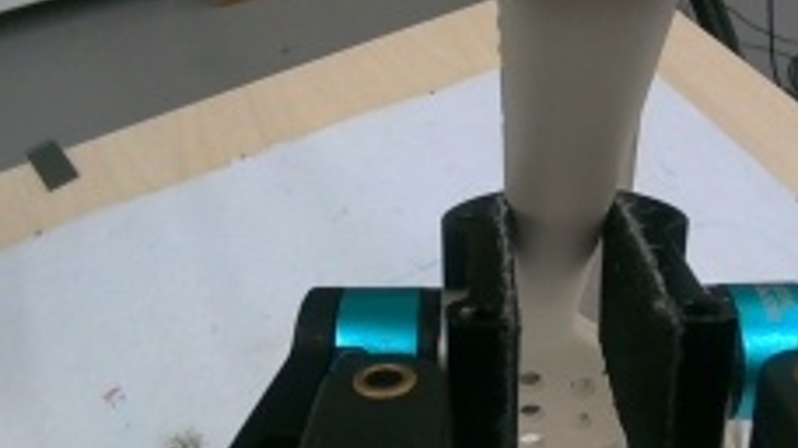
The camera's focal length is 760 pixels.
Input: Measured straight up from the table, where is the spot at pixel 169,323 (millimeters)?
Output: 0
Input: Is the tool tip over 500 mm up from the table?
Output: No.
